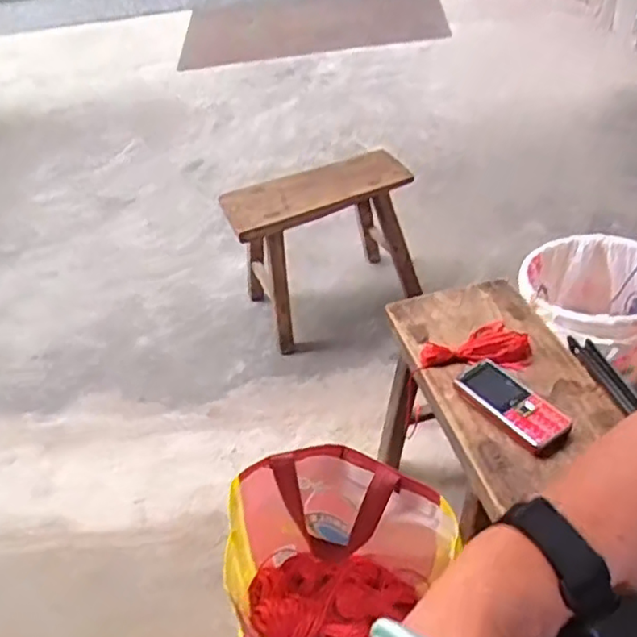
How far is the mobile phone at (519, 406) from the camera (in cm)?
68.6
